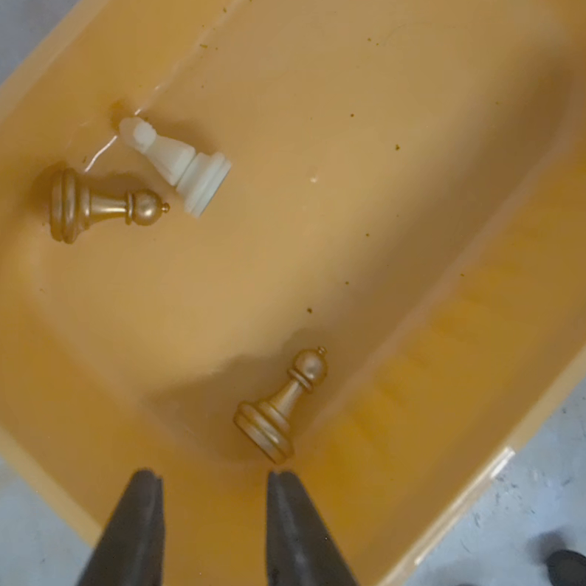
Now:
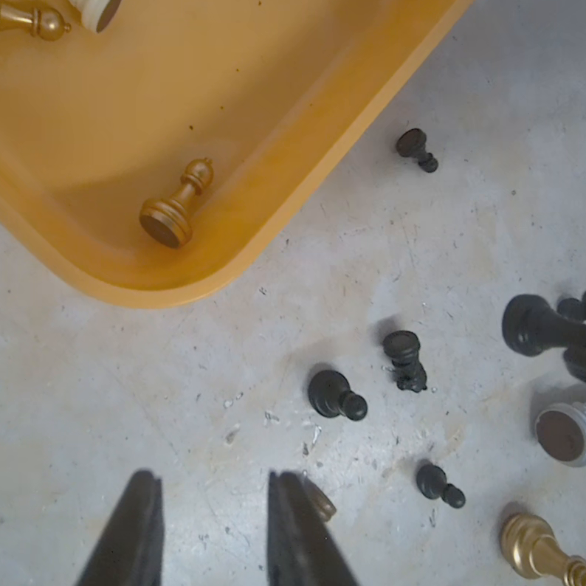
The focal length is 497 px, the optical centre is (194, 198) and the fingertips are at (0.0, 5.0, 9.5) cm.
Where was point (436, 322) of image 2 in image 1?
out of view
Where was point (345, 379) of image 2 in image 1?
out of view
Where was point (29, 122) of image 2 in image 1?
[123, 318]
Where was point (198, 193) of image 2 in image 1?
[308, 393]
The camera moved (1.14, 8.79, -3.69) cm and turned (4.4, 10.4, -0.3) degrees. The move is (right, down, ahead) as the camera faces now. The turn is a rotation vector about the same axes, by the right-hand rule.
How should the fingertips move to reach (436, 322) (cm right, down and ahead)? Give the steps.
Match in image 1: out of view, so can't triangulate
Depth ≈ 26.1 cm
Right of the camera ≈ 12.7 cm
Down from the camera ≈ 6.0 cm
Offset = (right, down, depth) - fingertips = (12.7, 6.0, 26.1) - (0.0, 5.0, 9.5) = (12.7, 1.0, 16.6) cm
Would closing now pinch that exact spot? no
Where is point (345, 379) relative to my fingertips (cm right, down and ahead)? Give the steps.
Match in image 1: out of view, so can't triangulate
Depth ≈ 24.0 cm
Right of the camera ≈ 7.3 cm
Down from the camera ≈ 8.2 cm
Offset = (right, down, depth) - fingertips = (7.3, 8.2, 24.0) - (0.0, 5.0, 9.5) = (7.3, 3.2, 14.5) cm
Would closing now pinch that exact spot? no
